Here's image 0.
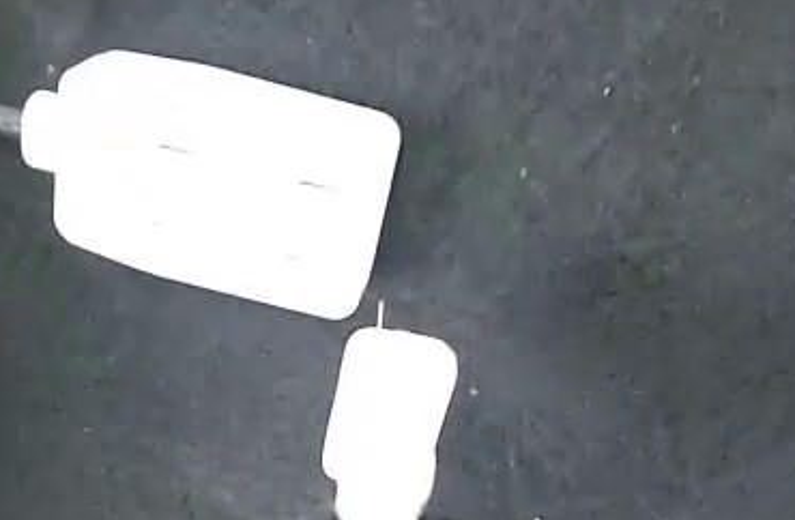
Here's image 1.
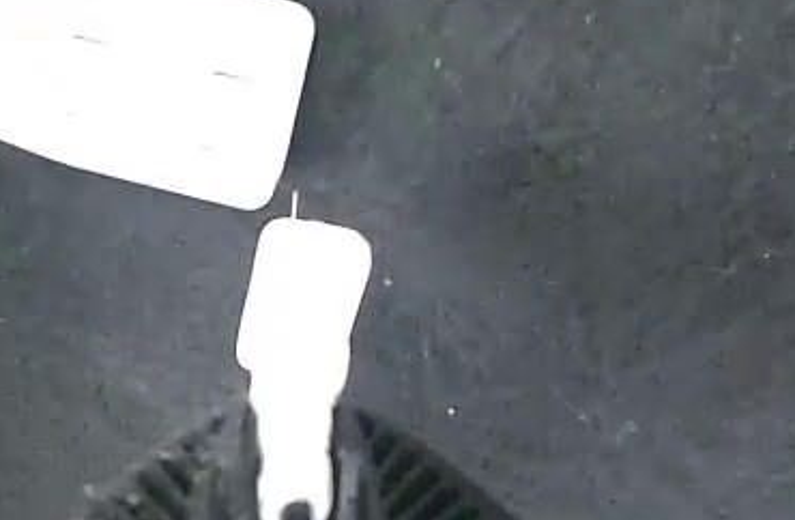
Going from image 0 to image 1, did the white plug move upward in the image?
Yes
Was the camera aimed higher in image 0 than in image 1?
Yes
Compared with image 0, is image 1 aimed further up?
No
